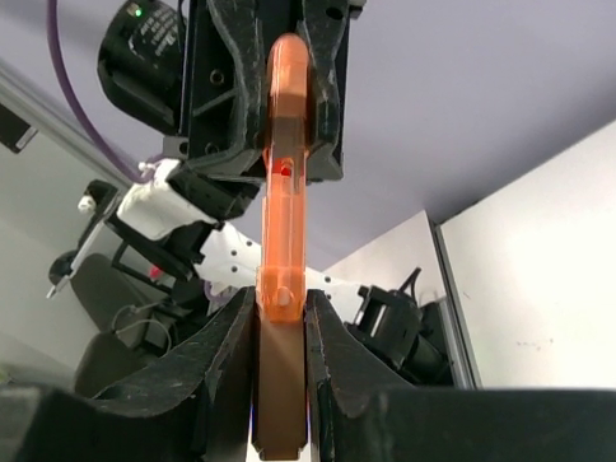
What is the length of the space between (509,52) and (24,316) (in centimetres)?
250.3

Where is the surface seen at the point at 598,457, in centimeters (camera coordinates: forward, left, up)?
(3.1, -1.8, -1.4)

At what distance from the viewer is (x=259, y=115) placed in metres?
0.142

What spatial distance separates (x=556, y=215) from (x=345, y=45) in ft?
1.722

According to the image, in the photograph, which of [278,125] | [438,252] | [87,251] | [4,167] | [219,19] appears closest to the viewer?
[278,125]

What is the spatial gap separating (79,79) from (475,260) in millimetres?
604

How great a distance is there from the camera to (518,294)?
609 mm

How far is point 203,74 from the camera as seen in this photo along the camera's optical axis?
0.683ft

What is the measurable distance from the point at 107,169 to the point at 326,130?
682mm

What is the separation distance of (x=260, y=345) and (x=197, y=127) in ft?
0.382

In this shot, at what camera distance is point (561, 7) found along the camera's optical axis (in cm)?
63.4

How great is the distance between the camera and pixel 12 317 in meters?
2.383

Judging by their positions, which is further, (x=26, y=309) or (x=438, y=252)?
(x=26, y=309)

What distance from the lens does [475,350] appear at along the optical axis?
0.604 meters

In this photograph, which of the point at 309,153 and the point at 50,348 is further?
the point at 50,348

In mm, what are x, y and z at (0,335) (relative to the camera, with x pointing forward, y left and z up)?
(2362, 1482, -503)

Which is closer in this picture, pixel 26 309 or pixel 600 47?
pixel 600 47

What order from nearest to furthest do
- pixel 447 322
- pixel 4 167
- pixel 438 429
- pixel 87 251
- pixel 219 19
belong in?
pixel 438 429
pixel 219 19
pixel 447 322
pixel 87 251
pixel 4 167

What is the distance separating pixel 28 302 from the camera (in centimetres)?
244.1

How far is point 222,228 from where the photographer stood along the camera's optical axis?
0.565m

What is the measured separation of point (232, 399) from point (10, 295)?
107.37 inches

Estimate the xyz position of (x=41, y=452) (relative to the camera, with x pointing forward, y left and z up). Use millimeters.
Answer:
(34, 19, -16)

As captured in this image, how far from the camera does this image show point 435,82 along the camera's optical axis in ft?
2.305
